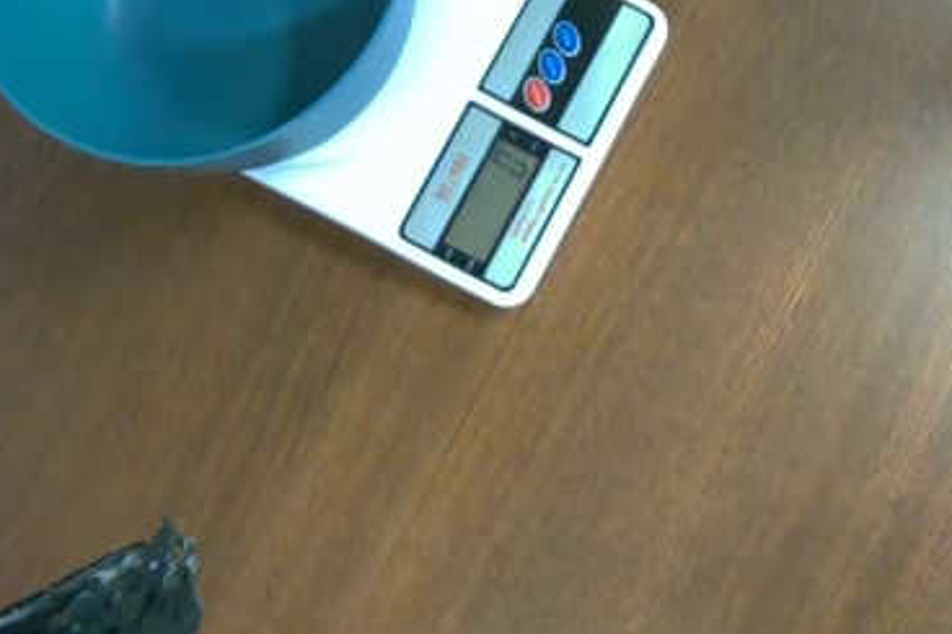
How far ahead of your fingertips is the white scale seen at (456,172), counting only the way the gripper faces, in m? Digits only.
0.282

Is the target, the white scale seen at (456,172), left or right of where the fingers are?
left

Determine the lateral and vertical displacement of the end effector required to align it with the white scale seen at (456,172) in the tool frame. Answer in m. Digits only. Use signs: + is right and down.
-0.062, 0.039

